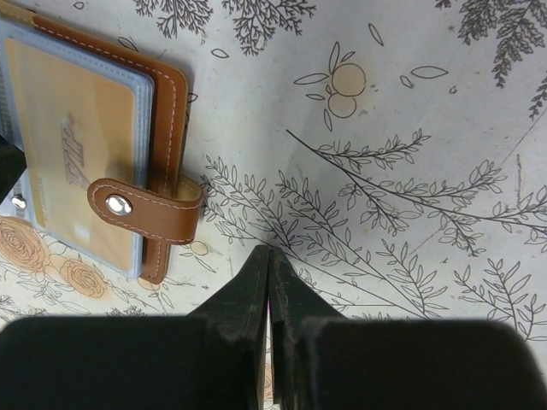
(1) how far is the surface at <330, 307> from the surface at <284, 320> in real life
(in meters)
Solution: 0.013 m
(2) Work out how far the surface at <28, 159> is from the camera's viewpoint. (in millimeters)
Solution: 151 mm
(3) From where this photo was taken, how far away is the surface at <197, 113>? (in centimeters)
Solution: 12.9 cm
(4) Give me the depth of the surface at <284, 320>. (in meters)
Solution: 0.076 m
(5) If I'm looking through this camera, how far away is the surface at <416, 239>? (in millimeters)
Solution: 131 mm
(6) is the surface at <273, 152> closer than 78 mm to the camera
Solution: no
